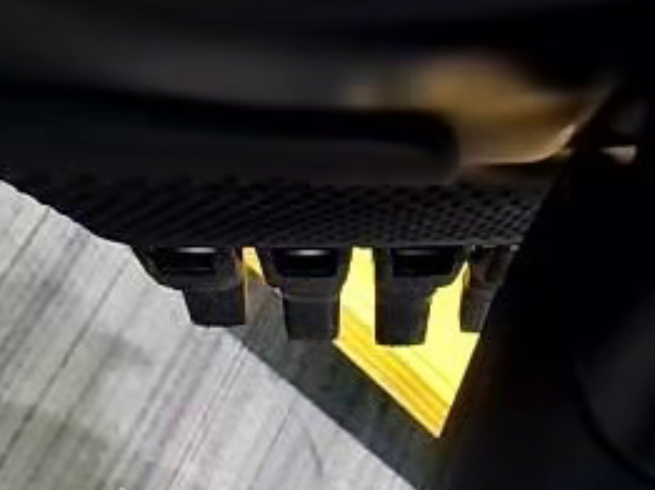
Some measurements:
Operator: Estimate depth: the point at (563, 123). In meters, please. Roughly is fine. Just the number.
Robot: 0.07
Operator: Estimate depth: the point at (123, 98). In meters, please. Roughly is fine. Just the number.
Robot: 0.07
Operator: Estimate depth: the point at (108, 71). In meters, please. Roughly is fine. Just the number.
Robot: 0.07
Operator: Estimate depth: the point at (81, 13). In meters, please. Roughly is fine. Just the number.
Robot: 0.06
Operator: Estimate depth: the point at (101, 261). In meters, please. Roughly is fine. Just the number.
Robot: 0.57
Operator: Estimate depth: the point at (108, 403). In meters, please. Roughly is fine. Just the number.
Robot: 0.54
